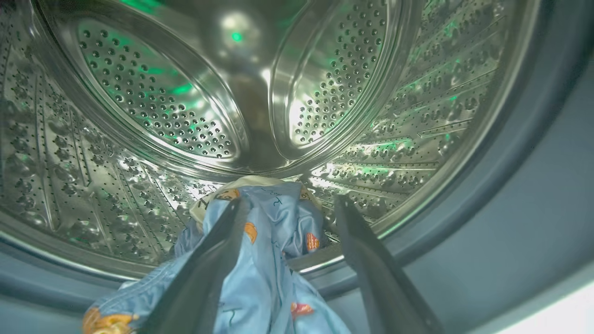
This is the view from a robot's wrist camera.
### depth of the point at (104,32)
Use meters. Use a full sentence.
Looking through the camera, the point at (104,32) is about 0.295 m away.

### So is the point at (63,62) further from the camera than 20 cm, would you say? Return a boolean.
true

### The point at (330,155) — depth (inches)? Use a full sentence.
The camera sees the point at (330,155) at a depth of 16.5 in.

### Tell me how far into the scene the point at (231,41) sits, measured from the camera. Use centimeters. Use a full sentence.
The camera is separated from the point at (231,41) by 32.4 cm.

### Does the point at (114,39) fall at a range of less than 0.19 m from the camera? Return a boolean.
false

